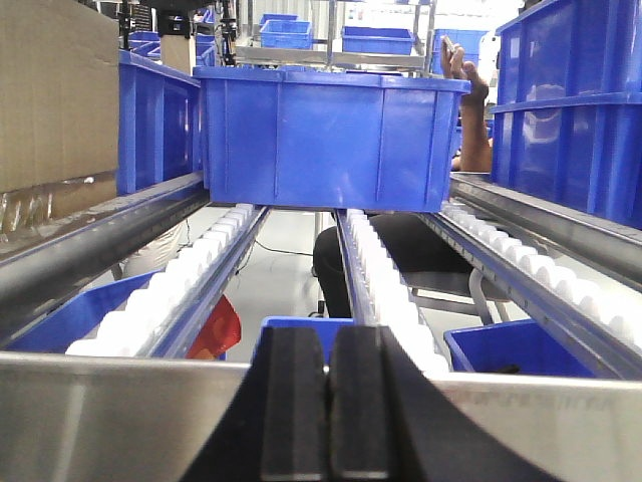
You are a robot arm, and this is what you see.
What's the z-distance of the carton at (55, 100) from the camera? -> Around 427 mm.
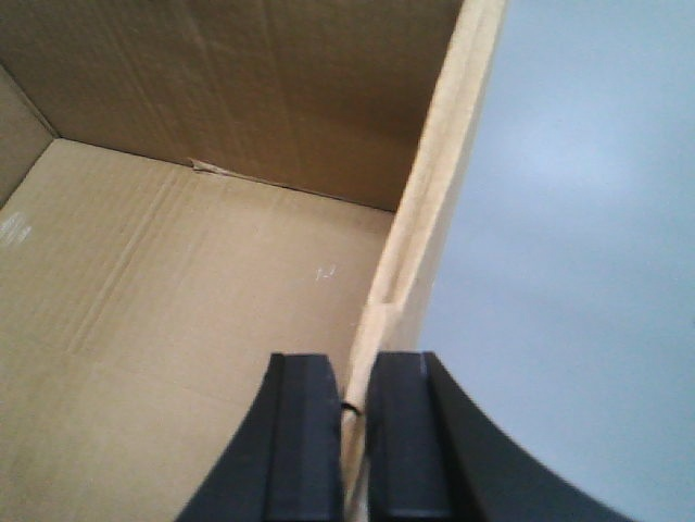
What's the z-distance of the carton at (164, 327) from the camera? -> Around 326 mm.
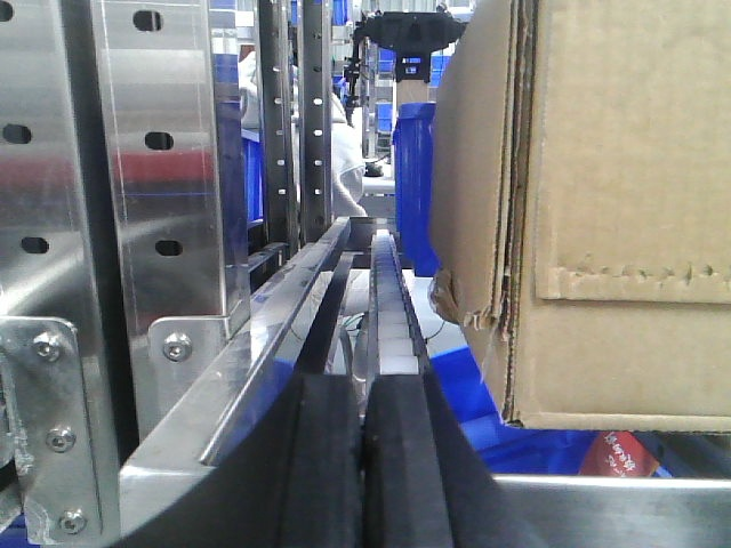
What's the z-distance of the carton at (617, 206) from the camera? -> Around 213 mm.
